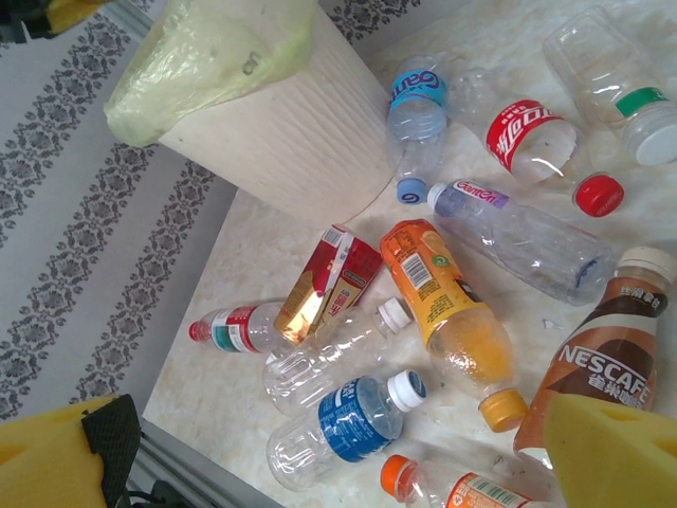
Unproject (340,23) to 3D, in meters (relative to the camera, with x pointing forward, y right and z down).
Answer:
(0.704, 0.002, -0.400)

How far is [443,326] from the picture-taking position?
1.069ft

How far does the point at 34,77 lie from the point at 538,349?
2.839 feet

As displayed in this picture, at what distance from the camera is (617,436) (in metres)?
0.07

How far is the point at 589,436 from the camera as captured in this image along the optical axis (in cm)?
7.8

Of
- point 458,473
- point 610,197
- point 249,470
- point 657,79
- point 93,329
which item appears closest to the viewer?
point 458,473

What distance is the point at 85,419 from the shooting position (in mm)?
77

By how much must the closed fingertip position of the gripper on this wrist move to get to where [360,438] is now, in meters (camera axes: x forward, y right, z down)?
(0.250, 0.017, 0.114)

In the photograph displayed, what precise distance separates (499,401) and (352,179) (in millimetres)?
319

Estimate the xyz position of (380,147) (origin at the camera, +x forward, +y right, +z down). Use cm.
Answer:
(51.9, 5.2, -13.8)

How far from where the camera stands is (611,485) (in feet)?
0.24

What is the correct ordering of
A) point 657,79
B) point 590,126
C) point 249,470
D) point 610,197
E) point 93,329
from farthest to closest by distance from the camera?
point 93,329
point 249,470
point 590,126
point 657,79
point 610,197

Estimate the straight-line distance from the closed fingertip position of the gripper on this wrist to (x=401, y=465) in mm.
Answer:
263

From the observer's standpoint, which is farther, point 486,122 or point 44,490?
point 486,122

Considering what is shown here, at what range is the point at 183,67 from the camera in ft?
1.22

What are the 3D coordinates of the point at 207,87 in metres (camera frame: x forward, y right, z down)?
(0.390, -0.123, -0.161)

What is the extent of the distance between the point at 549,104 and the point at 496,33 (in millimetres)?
171

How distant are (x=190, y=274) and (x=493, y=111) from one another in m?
0.69

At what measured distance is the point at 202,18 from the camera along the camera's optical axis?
354 millimetres

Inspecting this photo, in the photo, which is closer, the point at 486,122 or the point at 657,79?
the point at 657,79

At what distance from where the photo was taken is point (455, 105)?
0.47 m

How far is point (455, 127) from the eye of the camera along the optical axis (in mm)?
511

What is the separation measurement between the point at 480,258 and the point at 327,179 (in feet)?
0.68

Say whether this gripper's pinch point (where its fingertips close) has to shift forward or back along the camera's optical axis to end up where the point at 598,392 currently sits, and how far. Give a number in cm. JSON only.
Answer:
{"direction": "forward", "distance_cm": 14.5}

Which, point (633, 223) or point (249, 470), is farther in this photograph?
point (249, 470)

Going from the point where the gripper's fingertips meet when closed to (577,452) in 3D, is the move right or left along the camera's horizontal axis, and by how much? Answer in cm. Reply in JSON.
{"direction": "right", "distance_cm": 4.7}

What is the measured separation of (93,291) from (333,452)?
0.60 meters
